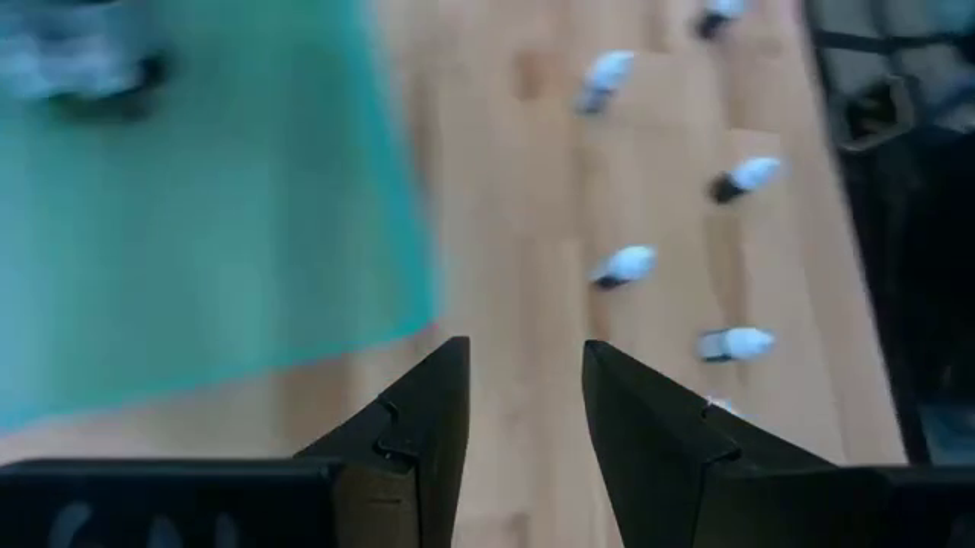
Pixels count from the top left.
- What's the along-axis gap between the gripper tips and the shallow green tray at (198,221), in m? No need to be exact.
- 0.15 m
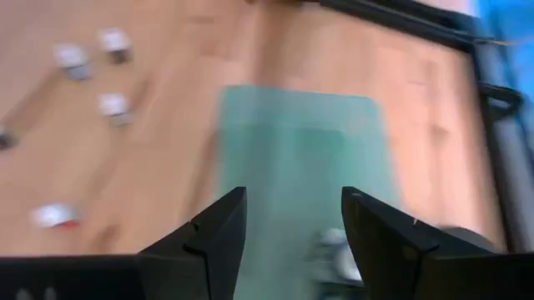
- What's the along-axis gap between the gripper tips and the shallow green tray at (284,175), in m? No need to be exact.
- 0.20 m
